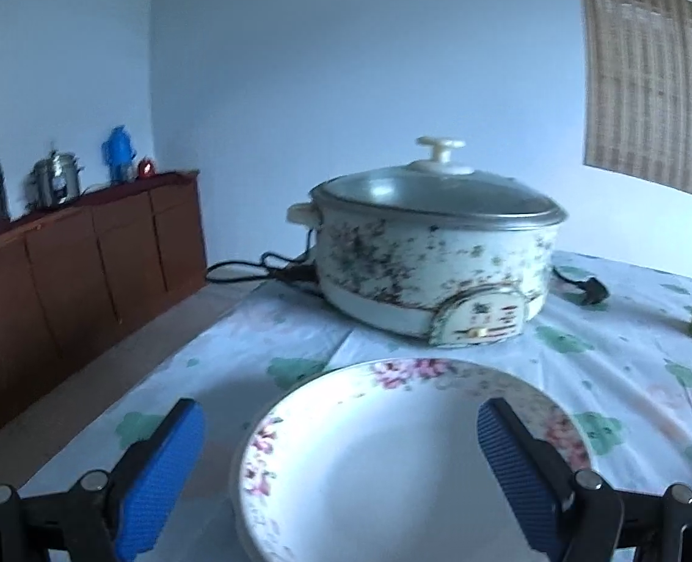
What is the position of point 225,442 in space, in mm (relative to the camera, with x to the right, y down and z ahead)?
(-80, 107, 224)

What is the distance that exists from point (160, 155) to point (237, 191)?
72.6 centimetres

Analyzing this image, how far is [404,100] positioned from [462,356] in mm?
1599

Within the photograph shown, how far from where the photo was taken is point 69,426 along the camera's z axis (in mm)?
1154

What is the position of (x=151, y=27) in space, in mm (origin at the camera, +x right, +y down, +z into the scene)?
(-1326, -1791, 1889)

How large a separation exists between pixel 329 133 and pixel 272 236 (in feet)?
2.285

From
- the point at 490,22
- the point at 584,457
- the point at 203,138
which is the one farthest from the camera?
the point at 203,138

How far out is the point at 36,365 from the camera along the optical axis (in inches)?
49.51

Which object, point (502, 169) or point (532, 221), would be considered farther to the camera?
point (502, 169)

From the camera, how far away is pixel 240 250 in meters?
2.274

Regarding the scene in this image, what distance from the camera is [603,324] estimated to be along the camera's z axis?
36.1cm

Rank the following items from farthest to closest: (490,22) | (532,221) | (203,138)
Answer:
(203,138) → (490,22) → (532,221)

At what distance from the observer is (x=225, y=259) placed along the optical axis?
235.4 cm

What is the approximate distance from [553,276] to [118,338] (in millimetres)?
2008

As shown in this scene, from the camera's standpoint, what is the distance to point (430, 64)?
4.913 ft

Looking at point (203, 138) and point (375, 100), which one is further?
point (203, 138)

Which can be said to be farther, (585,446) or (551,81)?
(551,81)

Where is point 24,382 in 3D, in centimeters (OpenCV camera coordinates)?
(-147.1, 44.0, 118.4)

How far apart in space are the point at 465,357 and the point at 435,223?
0.402 ft

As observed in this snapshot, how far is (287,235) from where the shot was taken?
6.921 feet

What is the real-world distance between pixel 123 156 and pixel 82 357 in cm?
121.9

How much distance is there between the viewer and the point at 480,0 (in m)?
1.278

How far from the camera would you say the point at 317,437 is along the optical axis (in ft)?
0.685
